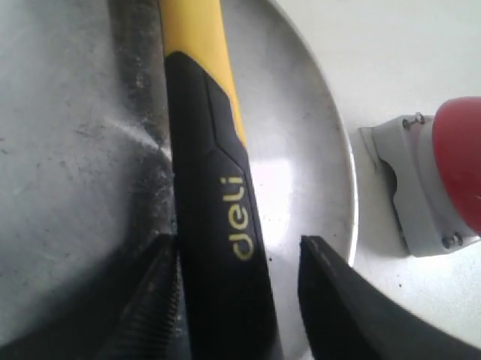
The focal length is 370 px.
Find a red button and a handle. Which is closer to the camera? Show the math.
Red button: pixel (456, 127), depth ≈ 20.8 cm
Handle: pixel (231, 313), depth ≈ 10.6 cm
Compare the depths: 10.6 < 20.8
Closer to the camera: handle
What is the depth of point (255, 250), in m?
0.116
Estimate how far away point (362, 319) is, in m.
0.072
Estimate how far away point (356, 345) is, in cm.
7.1
